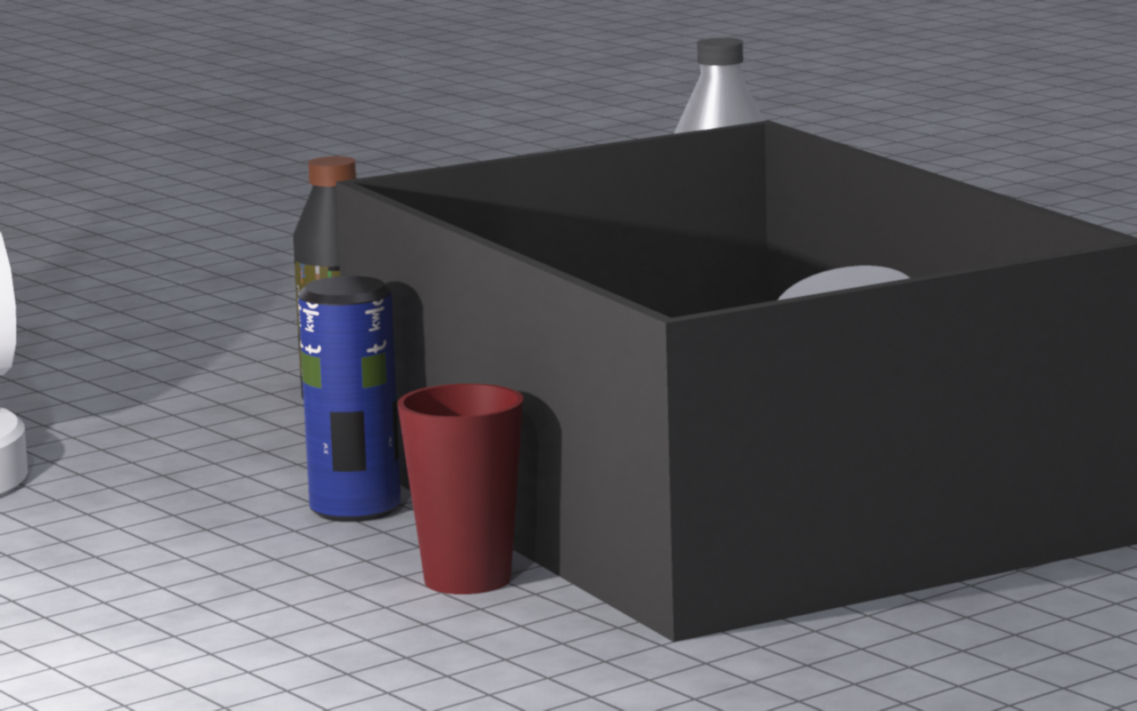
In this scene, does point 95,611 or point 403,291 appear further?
point 403,291

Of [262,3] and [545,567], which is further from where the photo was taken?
[262,3]

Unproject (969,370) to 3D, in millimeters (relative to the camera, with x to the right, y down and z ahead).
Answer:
(212, 8, 1974)

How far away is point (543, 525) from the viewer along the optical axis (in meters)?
2.040

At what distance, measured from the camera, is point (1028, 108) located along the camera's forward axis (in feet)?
10.510

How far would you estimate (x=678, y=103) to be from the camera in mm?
3273

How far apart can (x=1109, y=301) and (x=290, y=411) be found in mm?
591

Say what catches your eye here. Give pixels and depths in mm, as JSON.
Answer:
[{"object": "cup", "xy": [464, 482], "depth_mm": 1984}]

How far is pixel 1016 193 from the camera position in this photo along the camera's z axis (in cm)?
289.4

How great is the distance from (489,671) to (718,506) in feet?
0.477

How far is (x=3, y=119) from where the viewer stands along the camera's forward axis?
10.822 feet

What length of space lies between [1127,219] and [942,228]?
25.50 inches

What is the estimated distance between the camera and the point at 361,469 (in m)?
2.126

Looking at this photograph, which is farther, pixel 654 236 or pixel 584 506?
pixel 654 236

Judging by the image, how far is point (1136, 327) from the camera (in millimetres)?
2021

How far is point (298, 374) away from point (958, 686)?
28.37 inches

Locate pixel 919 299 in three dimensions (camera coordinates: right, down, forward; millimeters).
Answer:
(183, -29, 1949)

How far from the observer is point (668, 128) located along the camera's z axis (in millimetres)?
3172
